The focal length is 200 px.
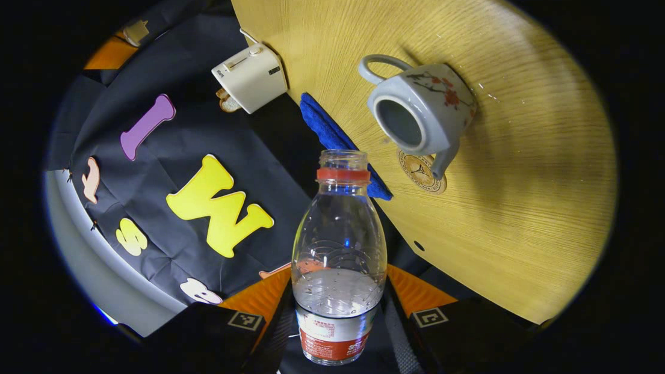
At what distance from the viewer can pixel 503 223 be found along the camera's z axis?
144mm

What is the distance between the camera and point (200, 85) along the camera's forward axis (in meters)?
0.499

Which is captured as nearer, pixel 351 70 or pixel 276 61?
pixel 351 70

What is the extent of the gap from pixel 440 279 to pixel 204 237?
0.993m

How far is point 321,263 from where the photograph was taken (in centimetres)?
8.8

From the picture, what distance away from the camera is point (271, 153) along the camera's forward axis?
1.914 ft

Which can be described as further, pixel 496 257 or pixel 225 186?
pixel 225 186

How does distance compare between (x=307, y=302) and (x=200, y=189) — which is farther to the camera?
(x=200, y=189)

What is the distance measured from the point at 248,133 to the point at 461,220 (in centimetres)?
62.6

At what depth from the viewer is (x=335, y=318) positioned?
0.270 feet

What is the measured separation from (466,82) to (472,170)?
0.100 meters

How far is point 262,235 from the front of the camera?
632mm

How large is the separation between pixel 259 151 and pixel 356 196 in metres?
0.557

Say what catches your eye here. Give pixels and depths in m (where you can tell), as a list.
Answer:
- light wooden table (520, 166)
- painted red blossom (451, 97): 0.082 m
- printed emblem (420, 171)

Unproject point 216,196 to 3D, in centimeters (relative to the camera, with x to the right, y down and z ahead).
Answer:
(-40.1, 3.8, 58.2)

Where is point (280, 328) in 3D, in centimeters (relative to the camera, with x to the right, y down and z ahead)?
(-2.6, 7.8, 6.7)

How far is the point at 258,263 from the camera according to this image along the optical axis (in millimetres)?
656

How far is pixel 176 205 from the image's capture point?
1.846ft
